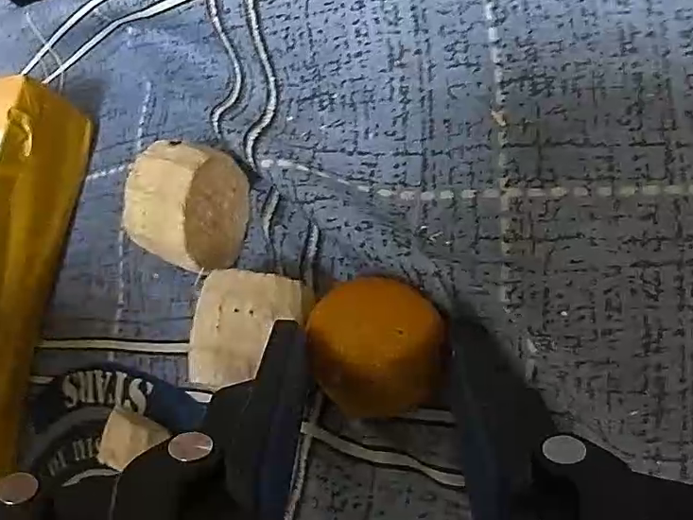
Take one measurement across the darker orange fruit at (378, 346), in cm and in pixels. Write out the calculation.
Physical size: about 3.2 cm
Edge pixels: (365, 275), (392, 418)
Size in the image = sqrt((392 - 365)^2 + (418 - 275)^2) = 146 px
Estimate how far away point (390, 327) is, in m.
0.117
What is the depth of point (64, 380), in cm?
18.6
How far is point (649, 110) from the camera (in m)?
0.129
